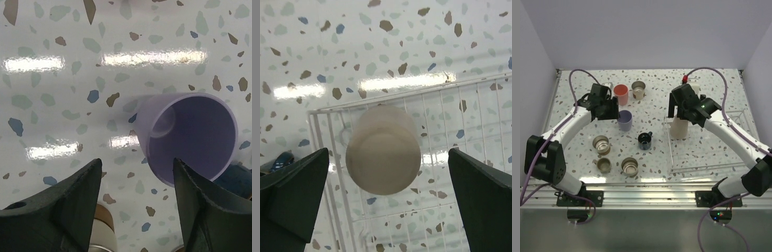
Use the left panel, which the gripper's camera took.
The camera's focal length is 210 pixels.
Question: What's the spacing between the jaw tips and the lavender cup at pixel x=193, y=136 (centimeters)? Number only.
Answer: 9.3

